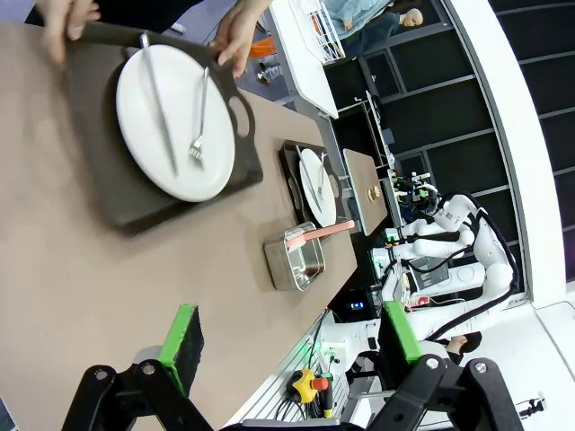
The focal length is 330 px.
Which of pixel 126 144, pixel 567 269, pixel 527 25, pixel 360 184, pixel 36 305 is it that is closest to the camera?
pixel 36 305

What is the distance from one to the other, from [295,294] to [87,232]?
500mm

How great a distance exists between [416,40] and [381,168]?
2.118 m

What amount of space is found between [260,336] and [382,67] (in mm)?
4920

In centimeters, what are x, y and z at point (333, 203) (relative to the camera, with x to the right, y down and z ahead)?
(15.8, -5.8, 108.1)

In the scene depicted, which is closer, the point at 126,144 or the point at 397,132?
the point at 126,144

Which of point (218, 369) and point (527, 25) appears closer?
point (218, 369)

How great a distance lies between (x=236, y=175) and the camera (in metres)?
0.623

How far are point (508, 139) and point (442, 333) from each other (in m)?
4.189

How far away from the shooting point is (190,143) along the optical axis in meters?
0.487

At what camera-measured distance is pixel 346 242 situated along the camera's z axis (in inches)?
46.48

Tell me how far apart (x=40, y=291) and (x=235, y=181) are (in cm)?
42.0

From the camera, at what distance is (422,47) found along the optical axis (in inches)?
163.83

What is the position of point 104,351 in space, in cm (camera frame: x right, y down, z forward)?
(-19.7, 14.2, 29.6)

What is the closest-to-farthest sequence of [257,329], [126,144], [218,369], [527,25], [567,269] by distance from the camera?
1. [126,144]
2. [218,369]
3. [257,329]
4. [527,25]
5. [567,269]

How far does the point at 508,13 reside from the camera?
3.282m

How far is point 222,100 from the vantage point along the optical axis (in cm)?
61.1

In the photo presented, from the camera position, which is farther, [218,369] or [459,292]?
[459,292]

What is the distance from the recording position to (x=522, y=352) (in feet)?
10.111

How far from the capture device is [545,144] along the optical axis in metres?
3.494

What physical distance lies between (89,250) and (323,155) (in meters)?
0.916

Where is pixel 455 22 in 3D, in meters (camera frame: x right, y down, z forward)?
(2.501, -2.935, 3.750)

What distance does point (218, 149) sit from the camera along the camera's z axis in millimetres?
543
